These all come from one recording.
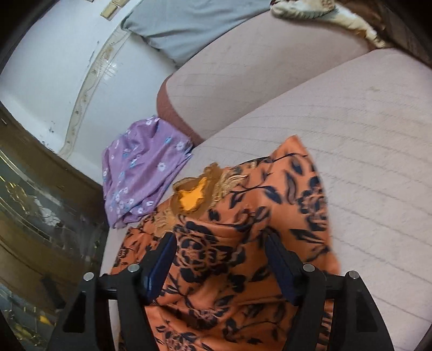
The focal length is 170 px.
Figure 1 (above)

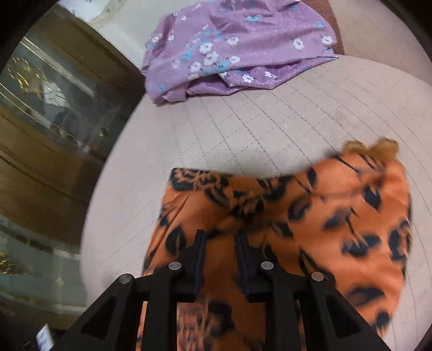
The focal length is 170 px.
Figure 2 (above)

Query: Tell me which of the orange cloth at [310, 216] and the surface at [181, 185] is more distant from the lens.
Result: It would be the surface at [181, 185].
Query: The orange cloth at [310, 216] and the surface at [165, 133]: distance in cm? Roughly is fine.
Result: It's about 29cm.
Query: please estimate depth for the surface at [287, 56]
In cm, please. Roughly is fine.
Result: Roughly 20cm.
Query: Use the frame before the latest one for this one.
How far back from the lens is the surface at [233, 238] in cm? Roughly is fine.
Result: It's about 18cm away.
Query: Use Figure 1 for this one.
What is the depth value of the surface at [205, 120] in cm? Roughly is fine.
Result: Approximately 44cm.
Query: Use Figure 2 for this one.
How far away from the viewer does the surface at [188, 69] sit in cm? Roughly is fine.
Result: The depth is 23cm.
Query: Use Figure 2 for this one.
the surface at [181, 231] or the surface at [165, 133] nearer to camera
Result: The surface at [181, 231] is closer to the camera.
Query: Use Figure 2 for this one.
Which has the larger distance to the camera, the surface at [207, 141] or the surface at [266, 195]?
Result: The surface at [207, 141] is further.
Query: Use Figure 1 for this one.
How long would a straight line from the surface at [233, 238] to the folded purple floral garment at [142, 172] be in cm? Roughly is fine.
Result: I get 37cm.
